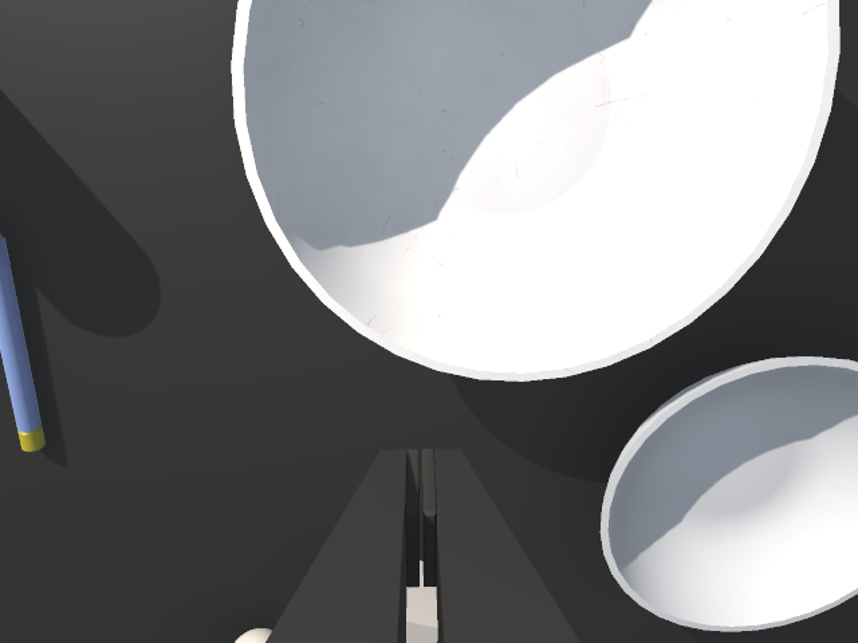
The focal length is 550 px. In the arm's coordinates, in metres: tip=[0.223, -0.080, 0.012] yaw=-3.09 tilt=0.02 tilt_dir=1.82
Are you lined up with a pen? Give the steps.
Pen: pixel (18, 361)
Going straight down, the gripper lands at: (418, 337)
Error right in the image ≈ -0.149 m
Error up in the image ≈ -0.021 m
Image right, in the arm's axes = (cos(yaw), sin(yaw)) = (cos(-3.09), sin(-3.09)) = (-0.999, -0.052)
Image up, in the arm's axes = (-sin(yaw), cos(yaw)) = (0.052, -0.999)
Move = error right × image right + error up × image up = -0.149 × (-0.999, -0.052) + (-0.021) × (0.052, -0.999) = (0.148, 0.029) m
Target = tip + move = (0.223, -0.080) + (0.148, 0.029) = (0.371, -0.051) m
Distance to move = √(0.148² + 0.029²) = 0.151 m
Lined up (within 0.02 m)? 0.151 ≥ 0.02, so no
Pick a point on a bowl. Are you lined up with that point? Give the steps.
Bowl: pixel (528, 164)
Going straight down, the gripper lands at: (418, 337)
Error right in the image ≈ 0.038 m
Error up in the image ≈ 0.049 m
Image right, in the arm's axes = (cos(yaw), sin(yaw)) = (cos(-3.09), sin(-3.09)) = (-0.999, -0.052)
Image up, in the arm's axes = (-sin(yaw), cos(yaw)) = (0.052, -0.999)
Move = error right × image right + error up × image up = 0.038 × (-0.999, -0.052) + 0.049 × (0.052, -0.999) = (-0.035, -0.051) m
Target = tip + move = (0.223, -0.080) + (-0.035, -0.051) = (0.188, -0.131) m
Distance to move = √((-0.035)² + (-0.051)²) = 0.062 m
Lined up (within 0.02 m)? 0.062 ≥ 0.02, so no
